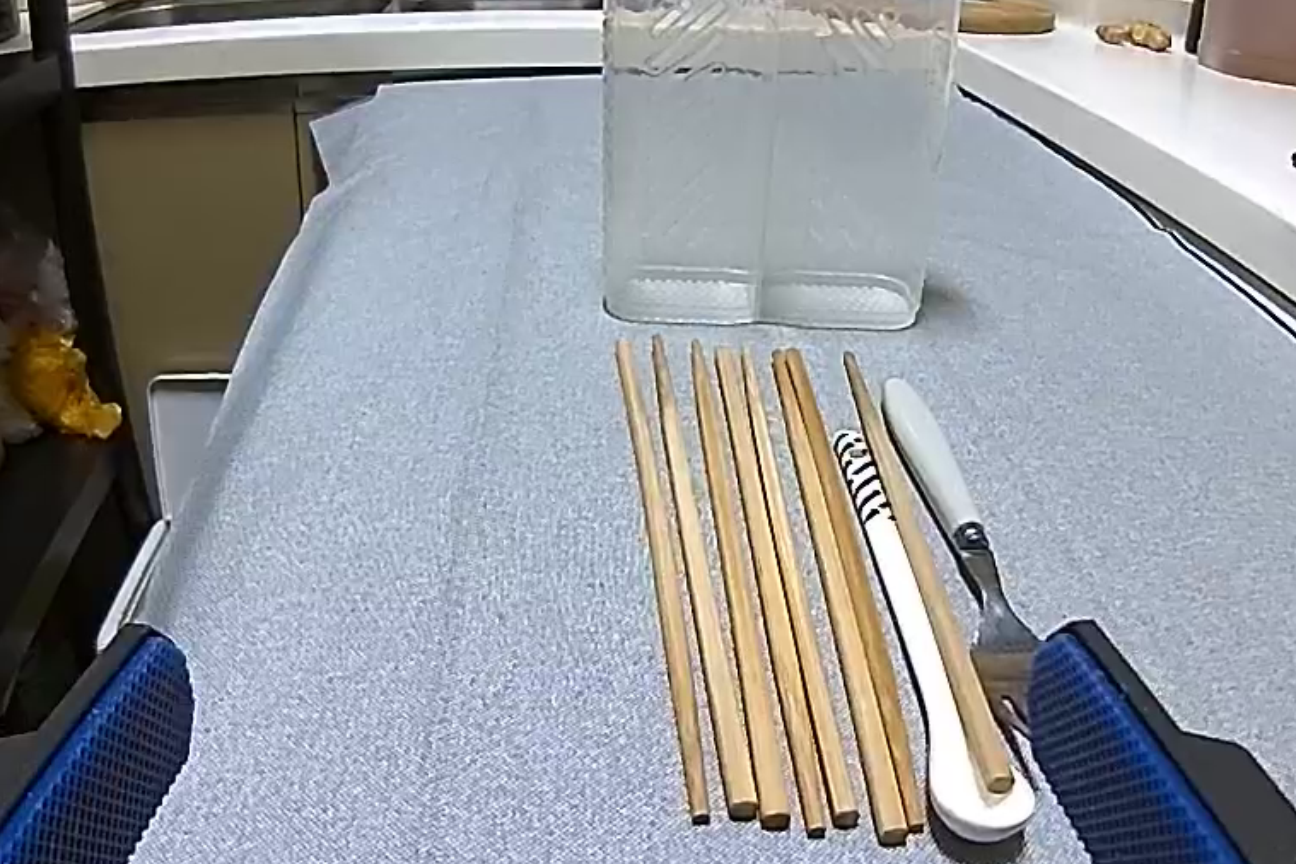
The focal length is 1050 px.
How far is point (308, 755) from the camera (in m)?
0.226
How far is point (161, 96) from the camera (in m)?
0.876
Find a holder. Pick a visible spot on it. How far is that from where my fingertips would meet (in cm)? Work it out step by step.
Where the fingertips would meet: at (613, 607), depth: about 13.1 cm
Holder: at (776, 145), depth: about 43.1 cm
Forward = object depth - fingertip depth = 43.1 - 13.1 = 30.0 cm
Right of the fingertips: about 6.7 cm
Down from the fingertips: about -11.3 cm
Distance = sqrt(forward^2 + right^2 + down^2) = sqrt(30.0^2 + 6.7^2 + (-11.3)^2) = 32.8 cm
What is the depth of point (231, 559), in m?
0.295
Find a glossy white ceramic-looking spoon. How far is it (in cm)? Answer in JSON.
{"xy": [960, 784], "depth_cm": 21.2}
